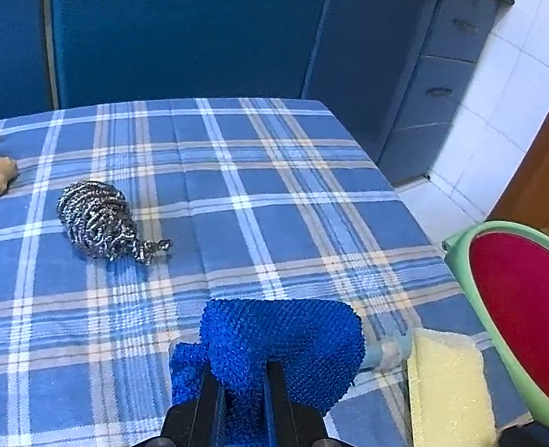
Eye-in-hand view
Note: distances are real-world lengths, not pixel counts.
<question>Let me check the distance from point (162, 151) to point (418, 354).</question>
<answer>256 millimetres</answer>
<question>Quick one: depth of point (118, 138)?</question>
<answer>331 millimetres</answer>
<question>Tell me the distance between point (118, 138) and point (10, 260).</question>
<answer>157 millimetres</answer>
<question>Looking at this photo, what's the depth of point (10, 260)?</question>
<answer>214 millimetres</answer>
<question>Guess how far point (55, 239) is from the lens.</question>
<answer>234 millimetres</answer>
